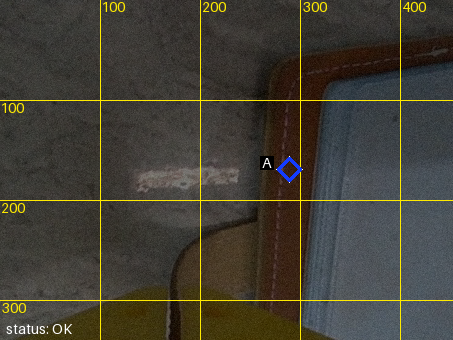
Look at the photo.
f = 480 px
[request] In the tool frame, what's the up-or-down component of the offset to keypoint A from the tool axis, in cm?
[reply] up by 1.7 centimeters
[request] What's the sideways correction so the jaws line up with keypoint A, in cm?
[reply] right by 2.6 centimeters
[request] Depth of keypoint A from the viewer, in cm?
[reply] 11.0 centimeters
